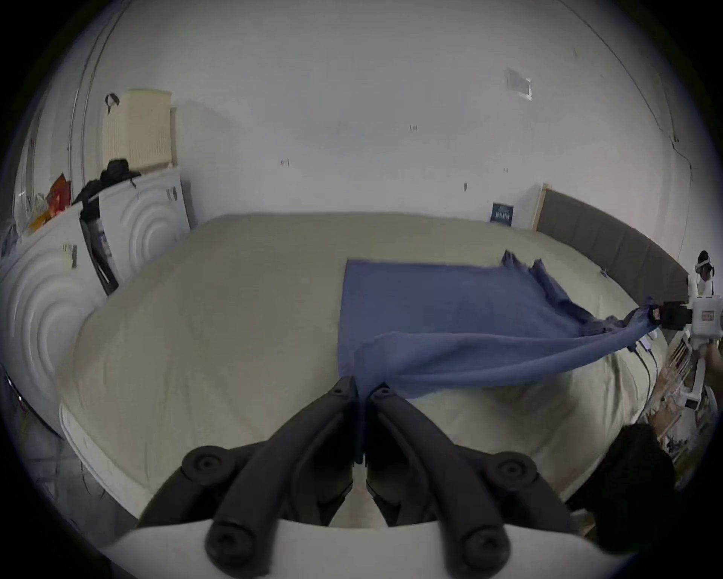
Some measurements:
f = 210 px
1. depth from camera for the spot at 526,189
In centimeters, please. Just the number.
101
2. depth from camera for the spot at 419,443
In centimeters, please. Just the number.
6
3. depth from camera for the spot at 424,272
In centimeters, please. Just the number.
48
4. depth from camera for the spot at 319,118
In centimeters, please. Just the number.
80
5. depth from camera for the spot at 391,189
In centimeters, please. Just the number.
103
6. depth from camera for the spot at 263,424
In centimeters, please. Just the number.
20
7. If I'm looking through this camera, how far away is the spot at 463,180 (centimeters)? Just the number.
100
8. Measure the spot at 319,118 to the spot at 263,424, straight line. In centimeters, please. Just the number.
115
